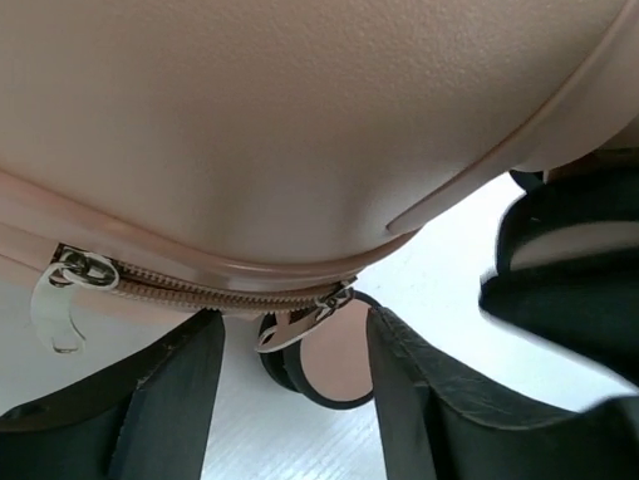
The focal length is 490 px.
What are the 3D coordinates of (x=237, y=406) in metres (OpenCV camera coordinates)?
(-0.040, 0.081, 0.236)

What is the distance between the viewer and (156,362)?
0.10m

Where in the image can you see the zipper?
(206,293)

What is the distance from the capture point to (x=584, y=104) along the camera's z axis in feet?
0.27

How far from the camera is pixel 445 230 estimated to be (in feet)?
1.13

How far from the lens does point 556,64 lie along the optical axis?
0.08 m

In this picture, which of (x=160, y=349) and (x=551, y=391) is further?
(x=551, y=391)

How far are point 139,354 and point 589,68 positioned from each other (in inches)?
3.83

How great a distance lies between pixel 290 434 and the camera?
245mm

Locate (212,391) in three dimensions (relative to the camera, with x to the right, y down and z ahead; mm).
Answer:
(-29, 41, 132)

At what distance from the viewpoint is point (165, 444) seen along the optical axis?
9.0 centimetres

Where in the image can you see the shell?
[283, 104]

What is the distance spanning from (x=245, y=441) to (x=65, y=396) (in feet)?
0.56

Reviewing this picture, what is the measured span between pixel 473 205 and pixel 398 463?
0.988ft

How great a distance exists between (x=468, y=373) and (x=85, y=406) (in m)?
0.07

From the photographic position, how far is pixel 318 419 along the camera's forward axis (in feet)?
0.83

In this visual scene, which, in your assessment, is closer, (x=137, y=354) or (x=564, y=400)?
(x=137, y=354)

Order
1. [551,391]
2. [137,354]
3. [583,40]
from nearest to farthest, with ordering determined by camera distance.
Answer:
1. [583,40]
2. [137,354]
3. [551,391]

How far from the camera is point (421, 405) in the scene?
0.247 ft
